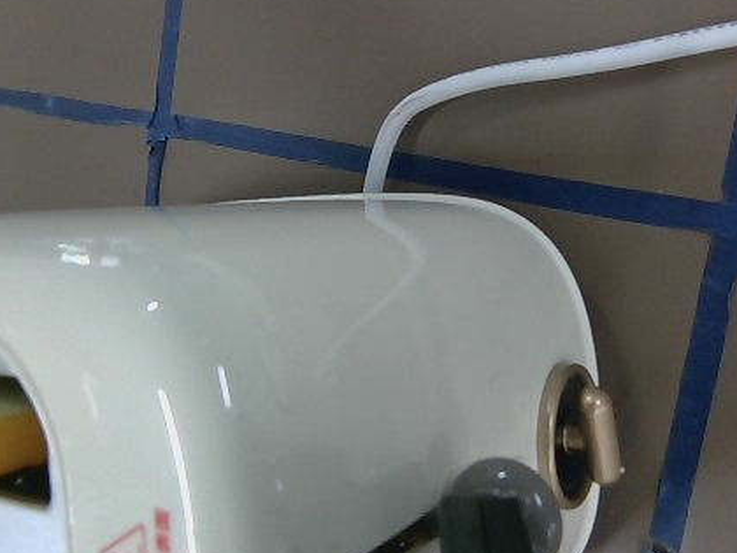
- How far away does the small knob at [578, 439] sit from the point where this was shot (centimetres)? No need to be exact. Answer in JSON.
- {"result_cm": 22}
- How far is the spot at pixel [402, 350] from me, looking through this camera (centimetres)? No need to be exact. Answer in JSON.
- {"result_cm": 17}
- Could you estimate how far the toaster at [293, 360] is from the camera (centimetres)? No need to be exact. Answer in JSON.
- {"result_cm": 15}
